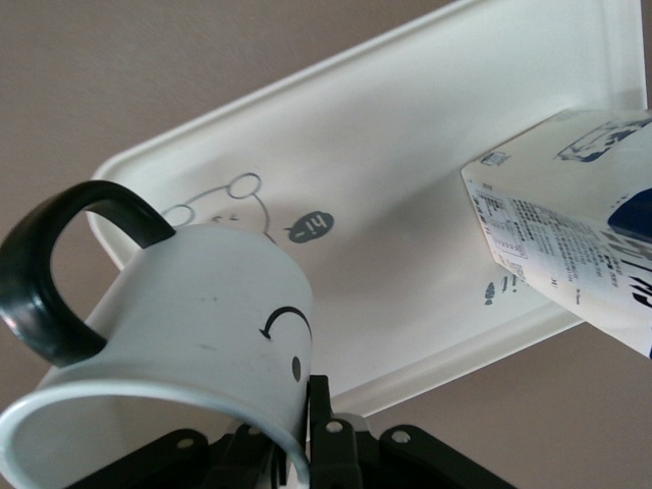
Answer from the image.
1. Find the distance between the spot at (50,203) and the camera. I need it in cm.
11.3 cm
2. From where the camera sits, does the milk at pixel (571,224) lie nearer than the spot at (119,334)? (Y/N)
N
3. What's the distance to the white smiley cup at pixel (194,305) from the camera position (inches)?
4.7 in
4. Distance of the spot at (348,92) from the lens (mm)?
208 mm
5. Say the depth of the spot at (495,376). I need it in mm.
297 mm
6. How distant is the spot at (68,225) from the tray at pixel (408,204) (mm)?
193 mm
